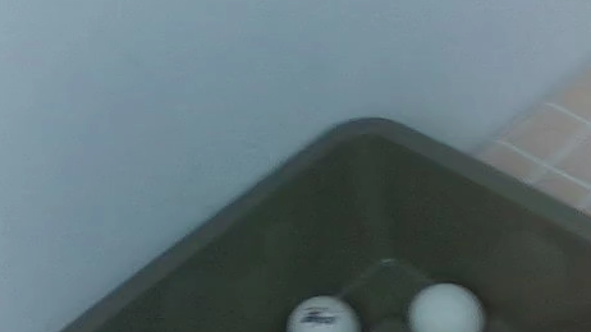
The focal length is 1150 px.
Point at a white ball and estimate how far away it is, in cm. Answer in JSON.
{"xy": [445, 309], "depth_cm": 64.4}
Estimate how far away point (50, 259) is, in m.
0.613
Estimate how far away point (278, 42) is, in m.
0.635
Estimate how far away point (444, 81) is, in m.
0.740
